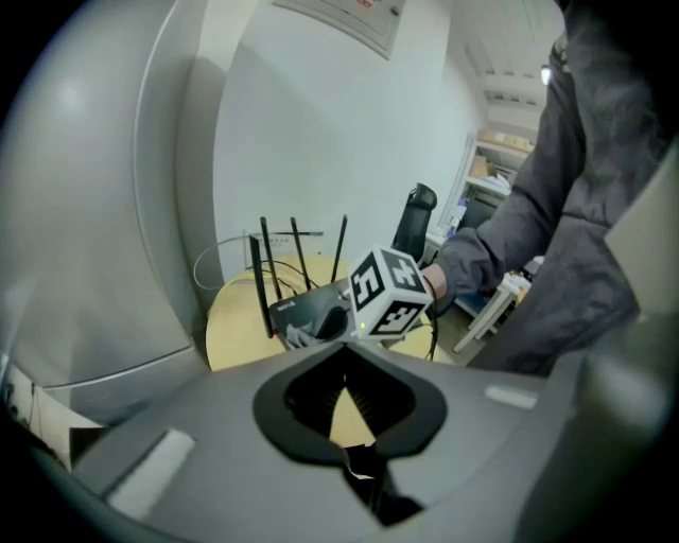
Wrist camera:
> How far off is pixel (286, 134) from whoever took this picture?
approx. 39.4 cm
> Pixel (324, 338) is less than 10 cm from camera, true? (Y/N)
N
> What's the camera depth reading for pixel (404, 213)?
approx. 87.3 cm
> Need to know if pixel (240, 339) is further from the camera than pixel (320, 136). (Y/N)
N
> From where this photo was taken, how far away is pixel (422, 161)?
approx. 74.7 cm
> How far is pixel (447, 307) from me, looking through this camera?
approx. 104.5 cm
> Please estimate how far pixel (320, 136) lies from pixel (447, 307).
approx. 126.7 cm
